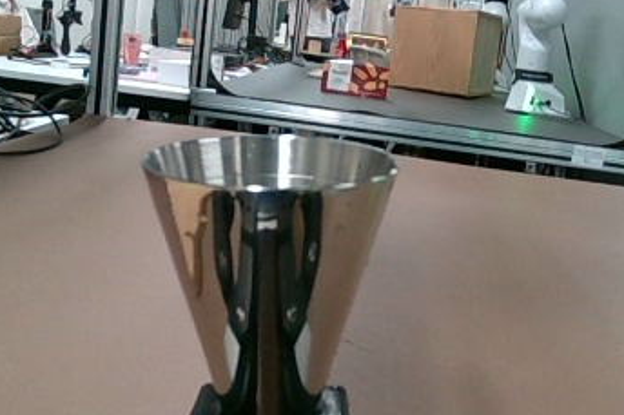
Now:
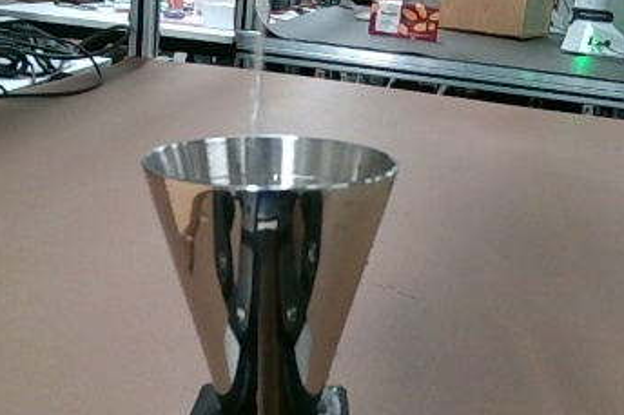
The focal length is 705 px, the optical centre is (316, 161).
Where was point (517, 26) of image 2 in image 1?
[463, 85]
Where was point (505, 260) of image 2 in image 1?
[454, 315]
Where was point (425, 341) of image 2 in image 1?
[382, 393]
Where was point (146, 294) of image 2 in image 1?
[118, 352]
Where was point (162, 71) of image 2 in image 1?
[120, 129]
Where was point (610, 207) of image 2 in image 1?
[551, 263]
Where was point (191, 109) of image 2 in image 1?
hidden
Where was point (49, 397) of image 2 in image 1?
out of view
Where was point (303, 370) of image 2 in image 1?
on the gripper
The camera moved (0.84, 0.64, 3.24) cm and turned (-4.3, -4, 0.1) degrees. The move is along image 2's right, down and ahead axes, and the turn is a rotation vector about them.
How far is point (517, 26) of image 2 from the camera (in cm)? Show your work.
In image 1: (463, 85)
Lens distortion: small
With the camera's turn undone = (463, 85) rotated by (4.3, 4, -0.1) degrees = (517, 29)
Shift in y = 29 - 26 = 3 px, too small to triangulate
Depth by eye: about 259.7 cm
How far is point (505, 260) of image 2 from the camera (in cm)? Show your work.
In image 1: (454, 315)
Lens distortion: small
With the camera's turn undone = (454, 315) rotated by (4.3, 4, -0.1) degrees = (504, 262)
Shift in y = 262 - 260 = 2 px, too small to triangulate
Depth by eye: about 49.3 cm
